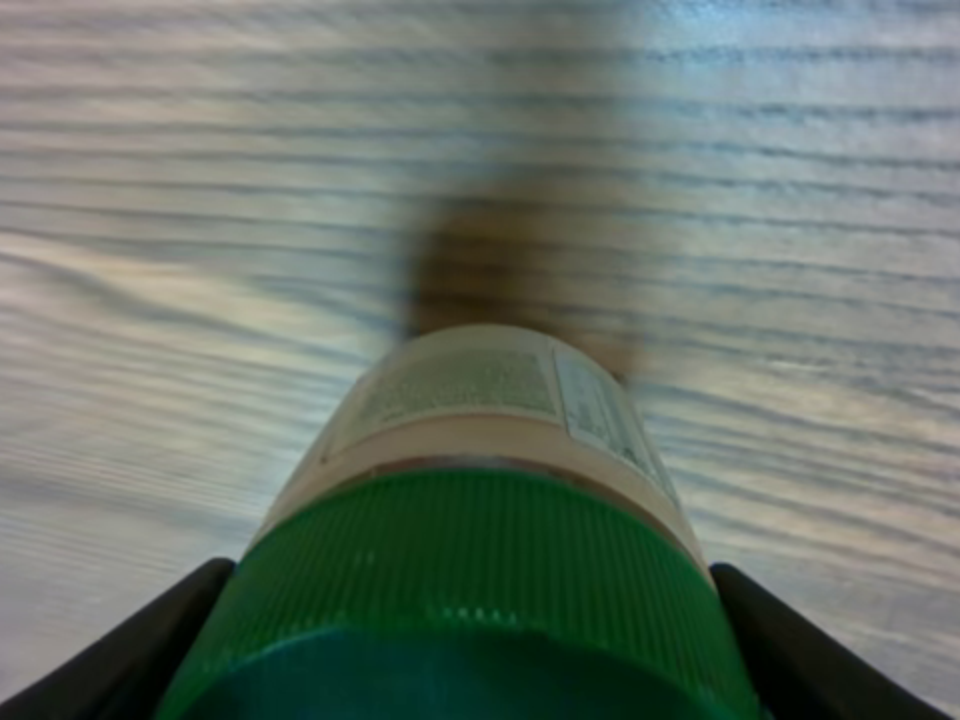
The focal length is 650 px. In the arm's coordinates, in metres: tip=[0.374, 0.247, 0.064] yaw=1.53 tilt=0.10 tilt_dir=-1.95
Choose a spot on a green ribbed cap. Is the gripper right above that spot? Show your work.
Green ribbed cap: at (473, 553)
Spot straight below the gripper: (507, 388)
Gap right in the image ≈ 0.002 m
Gap up in the image ≈ 0.026 m (measured parallel to the ground, though from here the point appears below the landing spot)
Image right, in the arm's axes = (cos(yaw), sin(yaw)) = (cos(1.53), sin(1.53)) = (0.041, 0.999)
Image up, in the arm's axes = (-sin(yaw), cos(yaw)) = (-0.999, 0.041)
Move = gap right * image right + gap up * image up = 0.002 * (0.041, 0.999) + 0.026 * (-0.999, 0.041) = (-0.026, 0.003) m
Target = tip + move = (0.374, 0.247) + (-0.026, 0.003) = (0.348, 0.250) m
Length of the move = sqrt((-0.026)^2 + 0.003^2) = 0.026 m
Lined up (within 0.02 m)? 0.026 >= 0.02, so no
